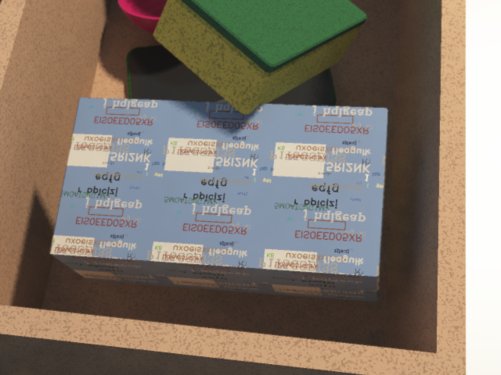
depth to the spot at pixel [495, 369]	21.5in
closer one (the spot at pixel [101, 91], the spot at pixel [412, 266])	The spot at pixel [412, 266]
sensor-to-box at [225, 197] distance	17.4in
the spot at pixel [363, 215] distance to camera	16.9in
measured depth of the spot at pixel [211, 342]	14.9in
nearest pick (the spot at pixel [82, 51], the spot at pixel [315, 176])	The spot at pixel [315, 176]
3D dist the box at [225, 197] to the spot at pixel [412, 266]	4.6in
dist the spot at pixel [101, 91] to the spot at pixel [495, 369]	13.8in
